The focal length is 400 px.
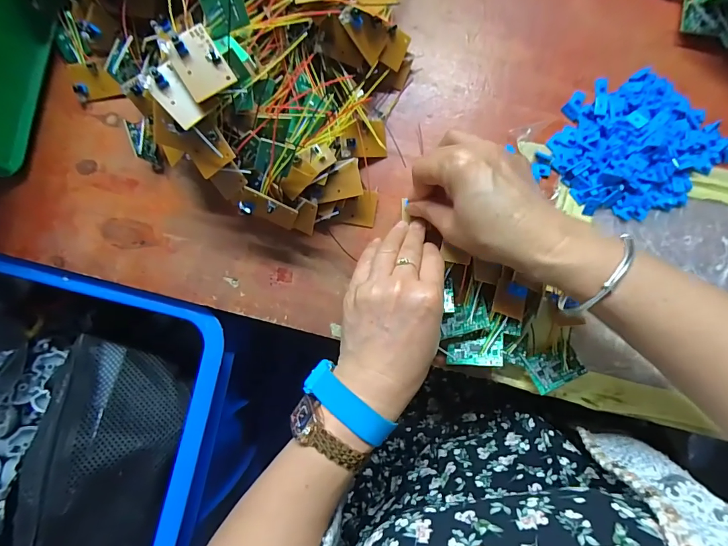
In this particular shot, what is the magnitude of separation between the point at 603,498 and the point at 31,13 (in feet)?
1.91

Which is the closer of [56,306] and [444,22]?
[444,22]

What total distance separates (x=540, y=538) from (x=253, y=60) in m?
0.36

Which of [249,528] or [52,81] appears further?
[52,81]

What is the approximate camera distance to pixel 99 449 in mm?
377

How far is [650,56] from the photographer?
1.169 ft

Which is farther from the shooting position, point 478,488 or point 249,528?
point 478,488

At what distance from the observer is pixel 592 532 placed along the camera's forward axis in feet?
0.63

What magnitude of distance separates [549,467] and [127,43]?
48.5cm

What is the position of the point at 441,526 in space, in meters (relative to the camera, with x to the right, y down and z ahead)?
(0.042, 0.138, 0.217)

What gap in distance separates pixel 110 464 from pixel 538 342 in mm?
399

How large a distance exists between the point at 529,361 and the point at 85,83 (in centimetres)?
47.8

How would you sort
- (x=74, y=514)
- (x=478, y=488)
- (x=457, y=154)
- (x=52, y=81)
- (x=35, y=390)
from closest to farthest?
(x=457, y=154)
(x=478, y=488)
(x=74, y=514)
(x=52, y=81)
(x=35, y=390)

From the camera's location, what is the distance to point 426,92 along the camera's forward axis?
1.190 ft

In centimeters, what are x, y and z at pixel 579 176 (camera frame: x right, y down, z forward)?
(18.3, -8.2, 33.9)

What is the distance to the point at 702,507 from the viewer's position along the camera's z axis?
0.25 m

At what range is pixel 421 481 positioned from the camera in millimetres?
347

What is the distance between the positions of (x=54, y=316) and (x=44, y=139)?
0.23 meters

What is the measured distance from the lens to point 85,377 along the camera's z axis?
1.347 ft

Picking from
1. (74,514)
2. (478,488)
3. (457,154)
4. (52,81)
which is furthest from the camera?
(52,81)

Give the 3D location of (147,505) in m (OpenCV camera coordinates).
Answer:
(-0.210, 0.227, 0.391)

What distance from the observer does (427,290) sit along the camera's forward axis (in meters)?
0.27

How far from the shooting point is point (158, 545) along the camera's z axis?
1.174ft
